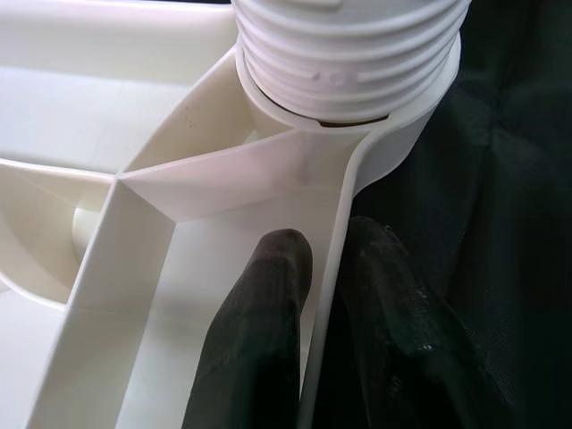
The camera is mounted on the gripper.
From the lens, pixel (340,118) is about 84 millimetres away.
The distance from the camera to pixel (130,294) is 112 millimetres.
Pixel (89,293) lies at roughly 95 millimetres from the camera.
